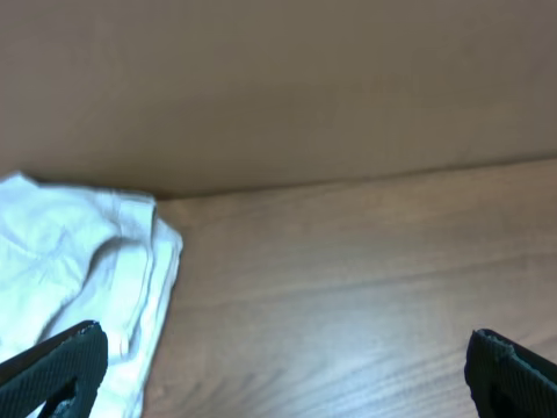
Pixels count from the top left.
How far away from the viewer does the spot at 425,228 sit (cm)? 54cm.
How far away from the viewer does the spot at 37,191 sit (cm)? 44cm.
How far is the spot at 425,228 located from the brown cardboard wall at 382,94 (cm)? 22cm.
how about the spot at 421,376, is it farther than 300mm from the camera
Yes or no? Yes.
